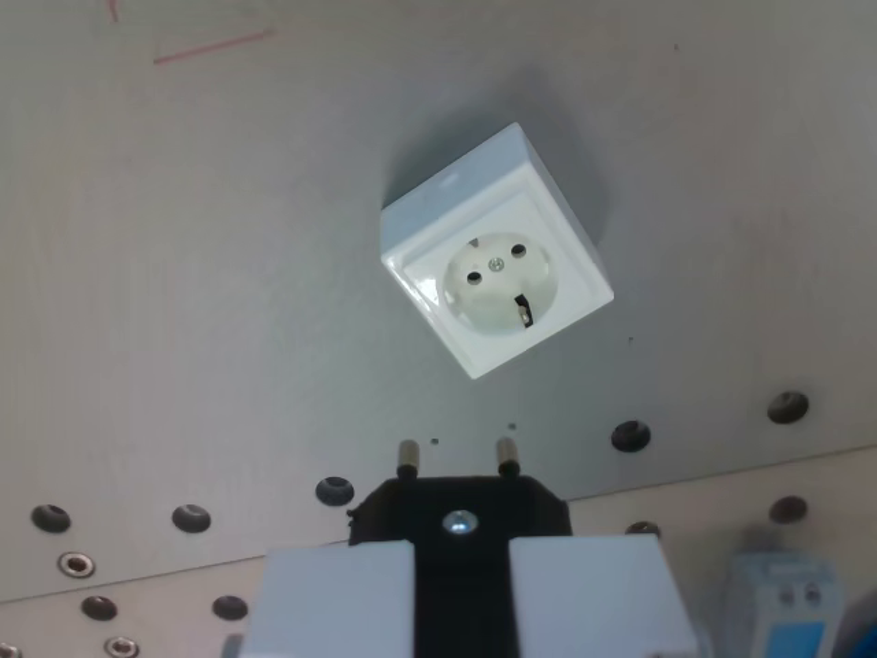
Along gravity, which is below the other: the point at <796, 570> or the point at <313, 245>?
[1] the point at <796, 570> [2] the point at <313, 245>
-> [2]
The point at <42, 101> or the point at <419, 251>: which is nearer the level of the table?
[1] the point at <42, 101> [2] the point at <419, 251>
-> [1]
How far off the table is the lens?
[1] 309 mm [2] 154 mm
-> [1]
